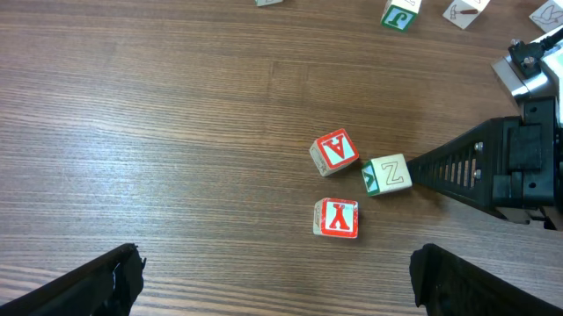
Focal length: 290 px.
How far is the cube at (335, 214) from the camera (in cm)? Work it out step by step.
Physical span ≈ 2.9 cm
Edges: (334, 236), (337, 199)
Span in the image = √((337 - 334)² + (236 - 199)²) = 37 px
Depth = focal length · physical span / span in the image = 290 · 2.9 / 37 = 22.7 cm
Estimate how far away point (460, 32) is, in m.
0.326
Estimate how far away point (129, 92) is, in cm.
27.7
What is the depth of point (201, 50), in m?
0.295
